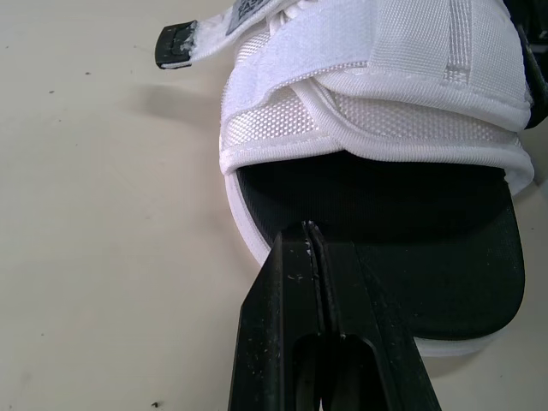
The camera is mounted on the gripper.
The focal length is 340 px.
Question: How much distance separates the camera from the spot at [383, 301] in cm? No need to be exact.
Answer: 6 centimetres

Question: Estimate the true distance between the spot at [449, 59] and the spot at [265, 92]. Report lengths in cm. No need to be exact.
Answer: 5 centimetres

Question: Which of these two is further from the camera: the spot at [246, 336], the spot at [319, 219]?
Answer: the spot at [319, 219]

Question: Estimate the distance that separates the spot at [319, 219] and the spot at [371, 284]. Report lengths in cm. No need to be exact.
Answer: 4 centimetres

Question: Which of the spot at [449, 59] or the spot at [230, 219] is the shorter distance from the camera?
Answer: the spot at [449, 59]

